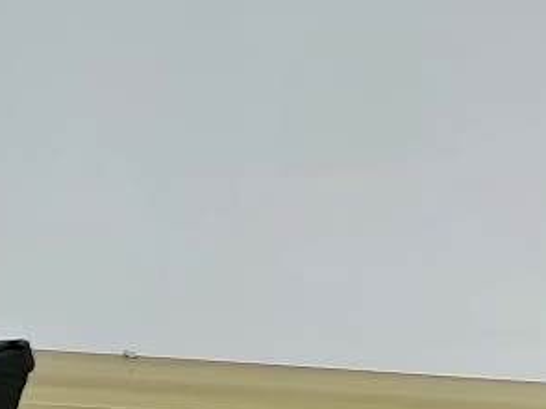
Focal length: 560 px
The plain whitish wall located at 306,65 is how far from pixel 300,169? 10.8 cm
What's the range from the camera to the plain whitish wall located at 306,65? 63.3 cm
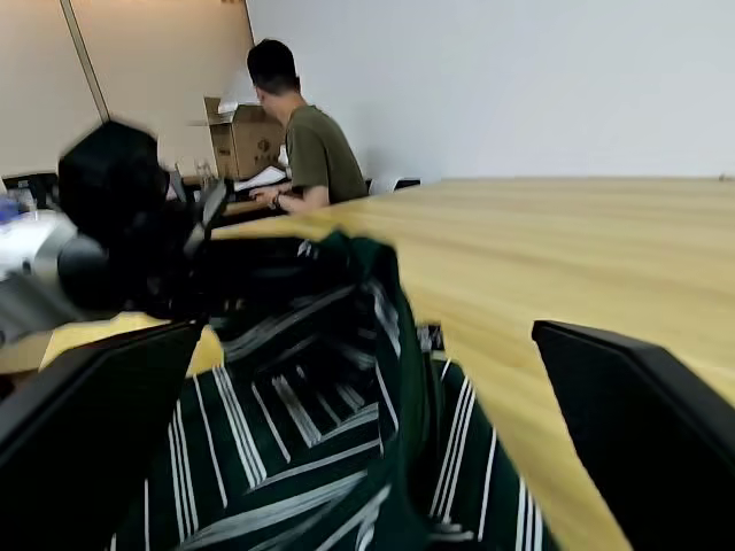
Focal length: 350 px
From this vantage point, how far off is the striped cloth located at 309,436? 20.6 cm
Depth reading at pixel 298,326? 21.7 cm
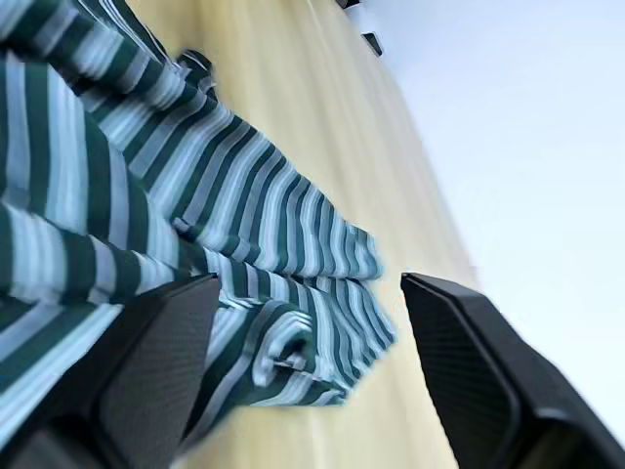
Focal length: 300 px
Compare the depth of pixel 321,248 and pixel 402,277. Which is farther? pixel 321,248
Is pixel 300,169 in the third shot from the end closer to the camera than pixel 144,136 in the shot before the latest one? no
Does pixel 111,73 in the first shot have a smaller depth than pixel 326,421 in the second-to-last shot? no
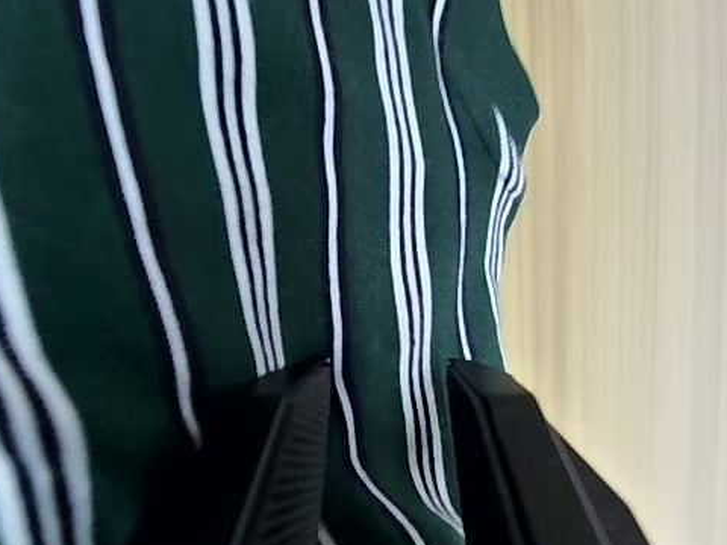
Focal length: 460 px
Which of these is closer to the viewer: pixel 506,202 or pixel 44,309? pixel 44,309
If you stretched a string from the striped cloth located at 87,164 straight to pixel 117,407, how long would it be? 3.6 cm
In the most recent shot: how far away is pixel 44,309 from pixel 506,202 12.2 cm
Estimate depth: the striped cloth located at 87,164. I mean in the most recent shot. 7.0 cm
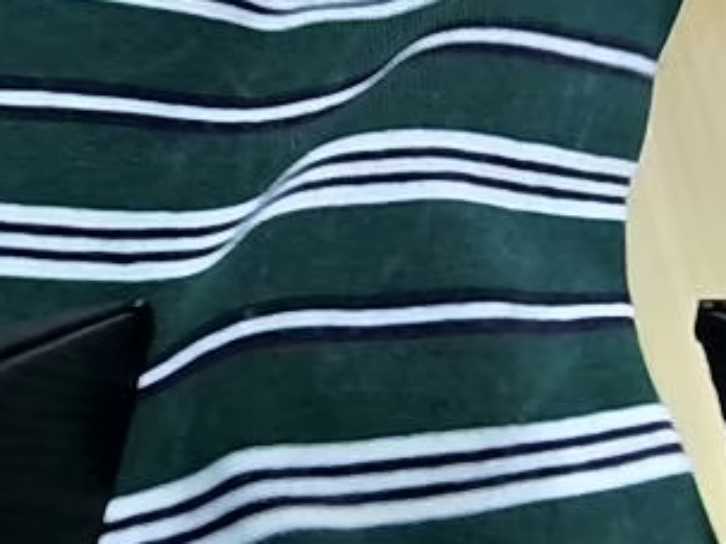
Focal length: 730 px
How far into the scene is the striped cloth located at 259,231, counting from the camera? 12.8 cm
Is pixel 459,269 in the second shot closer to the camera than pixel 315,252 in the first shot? yes
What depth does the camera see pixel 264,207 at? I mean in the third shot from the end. 21.7 cm
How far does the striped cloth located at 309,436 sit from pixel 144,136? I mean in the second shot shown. 19.6 cm
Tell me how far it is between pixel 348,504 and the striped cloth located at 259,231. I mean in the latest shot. 4.9 cm
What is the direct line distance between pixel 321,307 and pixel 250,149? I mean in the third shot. 13.1 cm
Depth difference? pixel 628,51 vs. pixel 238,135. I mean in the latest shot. 2.6 cm
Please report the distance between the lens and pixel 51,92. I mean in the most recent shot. 13.2 cm
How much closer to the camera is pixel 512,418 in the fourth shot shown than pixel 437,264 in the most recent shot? 6.1 cm
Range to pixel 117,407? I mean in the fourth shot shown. 7.2 cm
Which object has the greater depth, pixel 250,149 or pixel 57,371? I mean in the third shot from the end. pixel 250,149
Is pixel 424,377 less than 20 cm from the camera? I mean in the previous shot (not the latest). yes
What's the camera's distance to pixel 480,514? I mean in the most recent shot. 11.1 cm
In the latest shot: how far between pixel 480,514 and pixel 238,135 8.2 cm
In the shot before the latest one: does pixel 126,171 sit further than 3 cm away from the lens yes
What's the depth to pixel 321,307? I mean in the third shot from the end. 22.2 cm
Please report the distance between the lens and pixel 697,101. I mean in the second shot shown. 59.4 cm
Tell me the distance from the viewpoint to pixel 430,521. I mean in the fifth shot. 10.8 cm
